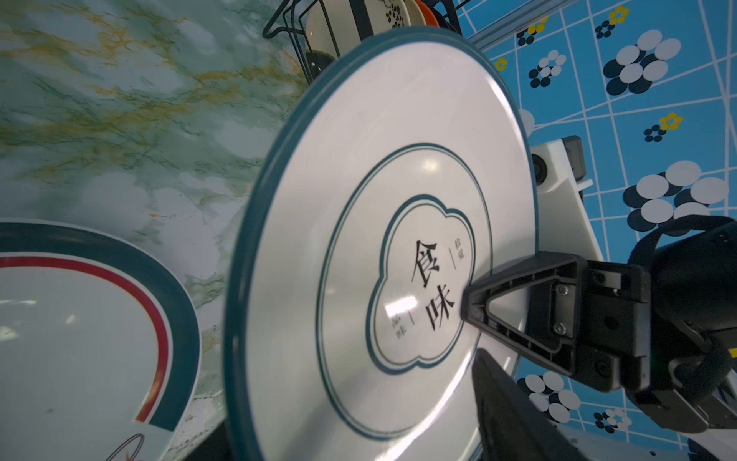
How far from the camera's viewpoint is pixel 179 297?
0.197 m

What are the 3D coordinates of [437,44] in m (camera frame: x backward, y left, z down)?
(-0.090, -0.020, -0.056)

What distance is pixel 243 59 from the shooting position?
0.970 feet

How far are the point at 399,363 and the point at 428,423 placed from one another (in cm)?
4.0

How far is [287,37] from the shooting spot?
1.152 ft

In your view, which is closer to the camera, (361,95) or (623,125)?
(361,95)

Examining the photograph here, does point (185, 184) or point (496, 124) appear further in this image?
point (185, 184)

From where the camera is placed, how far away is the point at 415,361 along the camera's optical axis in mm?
115

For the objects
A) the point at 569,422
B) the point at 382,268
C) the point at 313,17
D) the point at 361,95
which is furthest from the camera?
the point at 569,422

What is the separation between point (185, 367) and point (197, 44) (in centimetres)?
27.9

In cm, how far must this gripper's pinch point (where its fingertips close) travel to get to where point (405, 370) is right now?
2.1

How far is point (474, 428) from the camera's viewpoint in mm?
136

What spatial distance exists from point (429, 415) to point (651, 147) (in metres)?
0.715

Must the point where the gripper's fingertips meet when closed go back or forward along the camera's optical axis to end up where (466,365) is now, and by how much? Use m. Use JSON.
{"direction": "forward", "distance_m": 0.049}

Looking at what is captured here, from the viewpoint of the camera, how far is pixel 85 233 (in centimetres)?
16.6

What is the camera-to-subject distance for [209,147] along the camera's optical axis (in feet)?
0.831

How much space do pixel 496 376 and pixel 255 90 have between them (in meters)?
0.342

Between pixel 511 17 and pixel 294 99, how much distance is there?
2.002 feet

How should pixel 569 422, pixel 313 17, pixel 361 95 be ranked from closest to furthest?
pixel 361 95
pixel 313 17
pixel 569 422

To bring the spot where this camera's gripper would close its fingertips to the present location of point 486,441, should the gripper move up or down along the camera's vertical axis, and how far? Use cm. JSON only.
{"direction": "down", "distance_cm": 1.8}

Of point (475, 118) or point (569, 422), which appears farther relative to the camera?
point (569, 422)

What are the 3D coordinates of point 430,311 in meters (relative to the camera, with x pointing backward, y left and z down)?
(-0.121, -0.023, 0.042)

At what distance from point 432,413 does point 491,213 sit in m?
0.101

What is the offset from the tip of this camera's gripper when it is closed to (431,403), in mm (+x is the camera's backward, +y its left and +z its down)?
(-29, -24, 34)

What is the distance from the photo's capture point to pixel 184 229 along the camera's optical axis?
22.9 cm

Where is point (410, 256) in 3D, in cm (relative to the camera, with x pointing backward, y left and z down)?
(-11.0, -1.3, 1.6)

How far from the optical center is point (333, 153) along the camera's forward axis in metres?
0.069
